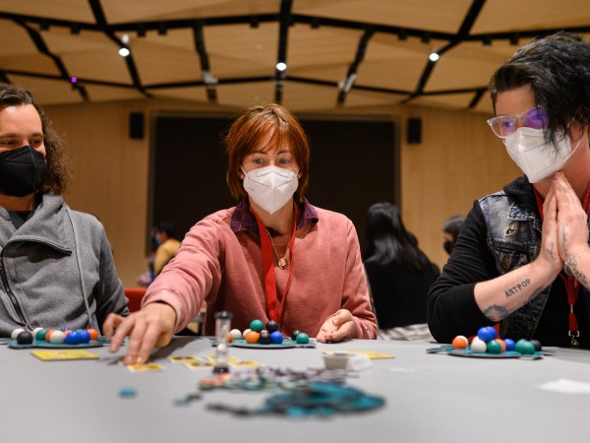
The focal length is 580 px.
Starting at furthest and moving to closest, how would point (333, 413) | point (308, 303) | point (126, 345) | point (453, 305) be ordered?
point (308, 303) → point (453, 305) → point (126, 345) → point (333, 413)

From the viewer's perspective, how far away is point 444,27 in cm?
618

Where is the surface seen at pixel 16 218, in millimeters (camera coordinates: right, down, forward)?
(-981, -12, 2027)

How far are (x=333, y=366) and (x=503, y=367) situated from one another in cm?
37

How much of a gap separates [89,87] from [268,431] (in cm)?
858

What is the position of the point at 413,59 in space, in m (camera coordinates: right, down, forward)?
(1.46, -2.00, 7.10)

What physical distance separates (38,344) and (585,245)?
4.51 ft

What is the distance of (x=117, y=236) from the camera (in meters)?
9.36

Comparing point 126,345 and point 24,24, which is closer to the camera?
point 126,345

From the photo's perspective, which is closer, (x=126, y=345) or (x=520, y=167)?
(x=126, y=345)

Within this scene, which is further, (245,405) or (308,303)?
(308,303)

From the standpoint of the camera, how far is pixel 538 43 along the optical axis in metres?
1.63

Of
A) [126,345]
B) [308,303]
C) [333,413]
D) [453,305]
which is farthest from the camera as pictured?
[308,303]

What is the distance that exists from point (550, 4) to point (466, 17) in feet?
2.58

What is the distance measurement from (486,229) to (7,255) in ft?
4.97

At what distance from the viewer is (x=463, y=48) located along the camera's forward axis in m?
6.66

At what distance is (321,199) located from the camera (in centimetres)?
945

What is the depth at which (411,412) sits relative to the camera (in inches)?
29.2

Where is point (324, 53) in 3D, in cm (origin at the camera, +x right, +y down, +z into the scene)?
(36, -206, 707)

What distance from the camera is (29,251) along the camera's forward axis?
1.89 m

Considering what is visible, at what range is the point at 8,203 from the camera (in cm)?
208

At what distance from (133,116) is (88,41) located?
9.41 ft

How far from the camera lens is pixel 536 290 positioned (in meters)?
1.52
